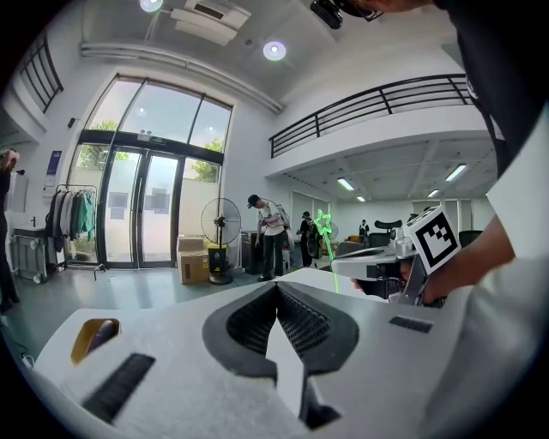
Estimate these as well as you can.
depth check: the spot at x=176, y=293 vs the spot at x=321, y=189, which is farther The spot at x=321, y=189
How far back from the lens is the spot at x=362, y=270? 0.16m
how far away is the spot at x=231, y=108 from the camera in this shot 3.11m
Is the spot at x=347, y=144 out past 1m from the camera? Yes
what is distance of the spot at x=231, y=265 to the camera 2.81m
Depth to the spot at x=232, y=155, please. 3.03m
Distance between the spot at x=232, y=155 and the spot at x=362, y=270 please 3.53m
